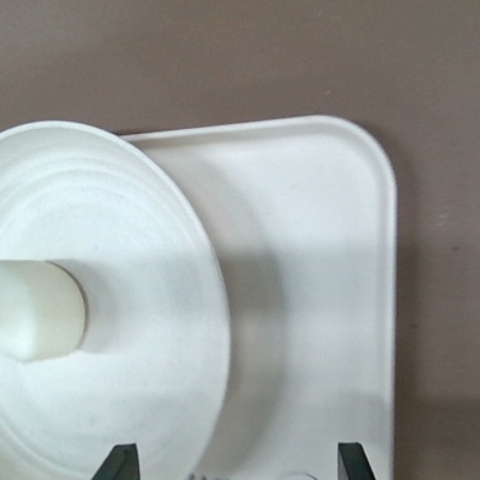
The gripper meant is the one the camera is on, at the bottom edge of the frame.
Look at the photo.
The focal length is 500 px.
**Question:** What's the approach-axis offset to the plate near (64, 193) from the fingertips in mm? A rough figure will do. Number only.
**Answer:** 114

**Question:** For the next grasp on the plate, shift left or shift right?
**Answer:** left

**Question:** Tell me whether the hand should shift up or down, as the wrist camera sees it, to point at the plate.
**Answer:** up

